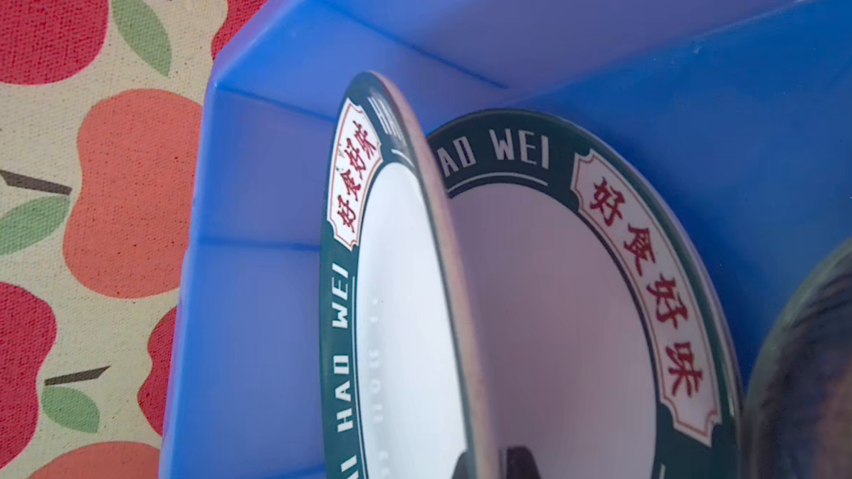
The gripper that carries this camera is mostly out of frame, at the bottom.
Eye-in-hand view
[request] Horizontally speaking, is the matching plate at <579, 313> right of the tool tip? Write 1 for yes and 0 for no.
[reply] 1
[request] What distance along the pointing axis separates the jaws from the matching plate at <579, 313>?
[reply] Approx. 5.6 centimeters
